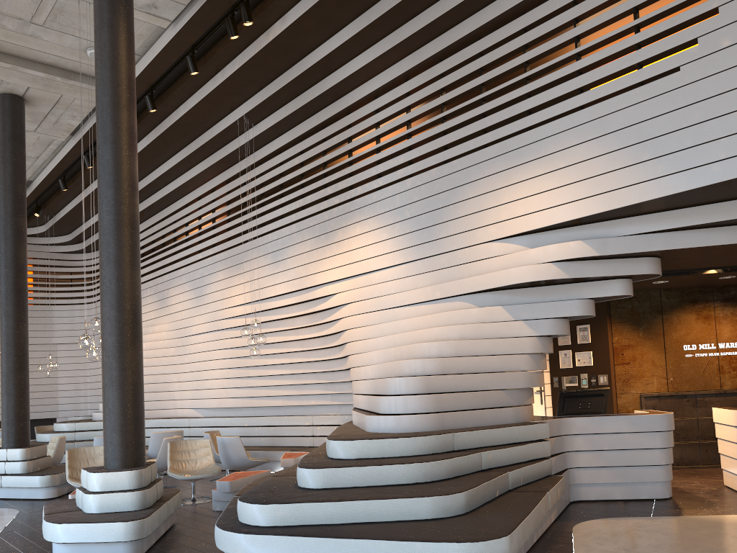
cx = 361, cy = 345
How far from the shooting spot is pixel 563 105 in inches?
247

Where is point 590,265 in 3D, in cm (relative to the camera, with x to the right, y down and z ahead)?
(230, -80, 637)

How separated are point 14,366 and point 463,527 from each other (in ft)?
25.1

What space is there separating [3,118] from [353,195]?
215 inches

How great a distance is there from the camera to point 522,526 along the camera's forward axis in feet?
14.5

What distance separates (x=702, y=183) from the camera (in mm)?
5281

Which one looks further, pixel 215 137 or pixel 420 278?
pixel 215 137

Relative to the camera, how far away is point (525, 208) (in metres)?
6.61

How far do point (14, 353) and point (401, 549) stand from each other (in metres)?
7.57

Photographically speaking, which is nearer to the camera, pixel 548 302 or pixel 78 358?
pixel 548 302

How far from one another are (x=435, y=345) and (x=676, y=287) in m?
4.35

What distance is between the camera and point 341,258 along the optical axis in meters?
8.94

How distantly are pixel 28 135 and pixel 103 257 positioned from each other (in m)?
7.12

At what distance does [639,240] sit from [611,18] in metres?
2.08

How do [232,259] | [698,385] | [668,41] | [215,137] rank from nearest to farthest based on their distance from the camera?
[668,41], [698,385], [215,137], [232,259]

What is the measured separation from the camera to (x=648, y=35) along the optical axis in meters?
5.63

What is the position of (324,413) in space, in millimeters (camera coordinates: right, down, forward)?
(-605, 1144, 10609)

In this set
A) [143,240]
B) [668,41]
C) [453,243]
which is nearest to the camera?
[668,41]

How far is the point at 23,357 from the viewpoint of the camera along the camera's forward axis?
30.8 feet

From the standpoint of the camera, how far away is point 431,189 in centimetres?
762

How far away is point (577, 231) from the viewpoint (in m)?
6.42

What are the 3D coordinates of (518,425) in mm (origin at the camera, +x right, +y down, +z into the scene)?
(1542, 790, 6216)

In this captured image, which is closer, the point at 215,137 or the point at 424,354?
the point at 424,354
